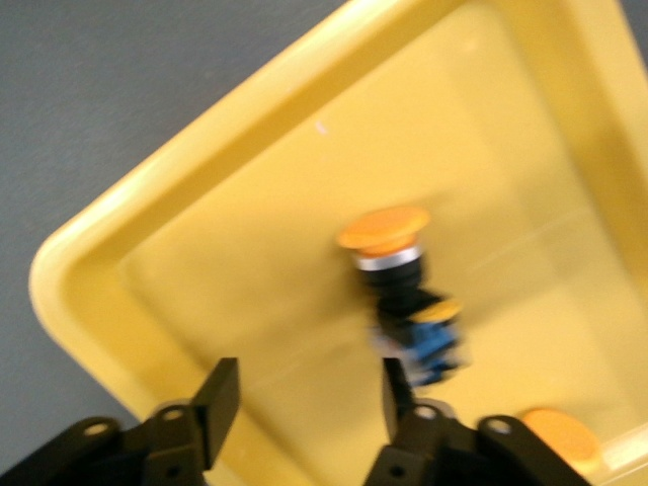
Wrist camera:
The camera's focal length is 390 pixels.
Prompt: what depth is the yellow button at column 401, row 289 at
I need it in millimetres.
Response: Approx. 176 millimetres.

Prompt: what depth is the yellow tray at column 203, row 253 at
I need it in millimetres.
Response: Approx. 193 millimetres.

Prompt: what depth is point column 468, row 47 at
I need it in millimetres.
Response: Approx. 168 millimetres.

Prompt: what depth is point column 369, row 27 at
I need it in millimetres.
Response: Approx. 144 millimetres.

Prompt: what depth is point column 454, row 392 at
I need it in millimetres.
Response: Approx. 222 millimetres.

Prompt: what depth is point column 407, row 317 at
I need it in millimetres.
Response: Approx. 176 millimetres.

